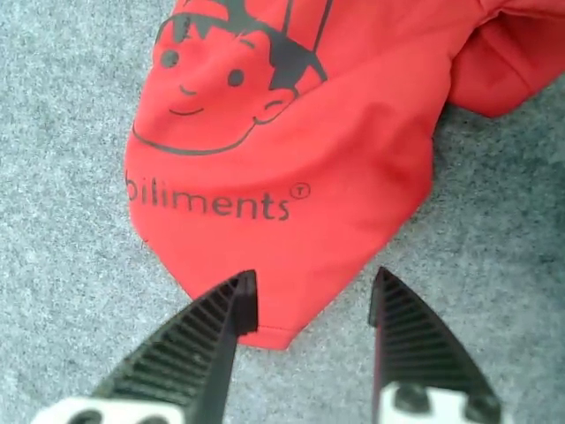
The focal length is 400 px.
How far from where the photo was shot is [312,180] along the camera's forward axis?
21.2 cm

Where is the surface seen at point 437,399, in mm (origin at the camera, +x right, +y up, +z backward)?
(29, -35, -75)

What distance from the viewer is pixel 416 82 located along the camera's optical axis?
0.180 meters

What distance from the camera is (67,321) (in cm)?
28.0

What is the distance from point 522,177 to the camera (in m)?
0.212

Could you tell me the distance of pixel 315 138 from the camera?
0.201 metres

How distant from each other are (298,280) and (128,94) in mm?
161

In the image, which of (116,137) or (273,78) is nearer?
(273,78)

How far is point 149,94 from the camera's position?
21.5 cm

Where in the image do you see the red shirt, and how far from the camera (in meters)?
(291, 159), 0.209 meters

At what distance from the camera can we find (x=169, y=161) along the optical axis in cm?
22.4

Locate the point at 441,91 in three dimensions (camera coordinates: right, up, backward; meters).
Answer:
(0.073, 0.055, -0.180)

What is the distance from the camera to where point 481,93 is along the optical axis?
0.195 metres

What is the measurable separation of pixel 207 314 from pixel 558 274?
0.197 metres

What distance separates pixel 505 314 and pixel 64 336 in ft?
0.929

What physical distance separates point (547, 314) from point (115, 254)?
26.1 centimetres

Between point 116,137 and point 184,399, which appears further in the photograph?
point 116,137

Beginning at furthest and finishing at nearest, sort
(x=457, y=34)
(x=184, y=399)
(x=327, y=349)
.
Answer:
(x=327, y=349) > (x=457, y=34) > (x=184, y=399)
